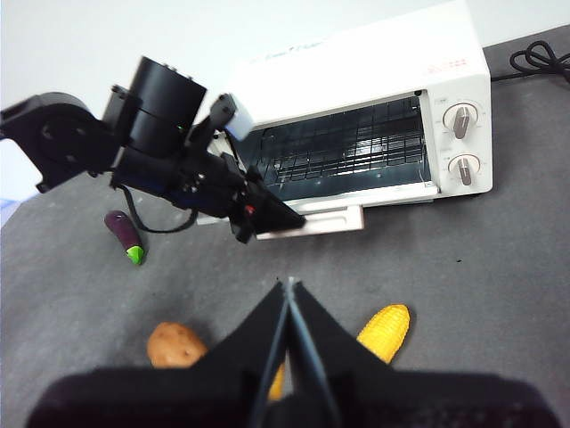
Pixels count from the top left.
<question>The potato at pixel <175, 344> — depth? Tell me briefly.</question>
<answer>Looks like 500 millimetres.</answer>
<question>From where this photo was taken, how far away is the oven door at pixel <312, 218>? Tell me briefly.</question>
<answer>527 millimetres, roughly.</answer>
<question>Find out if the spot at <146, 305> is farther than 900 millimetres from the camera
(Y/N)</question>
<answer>N</answer>
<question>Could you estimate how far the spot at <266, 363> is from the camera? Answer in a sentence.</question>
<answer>I'd say 82 millimetres.</answer>
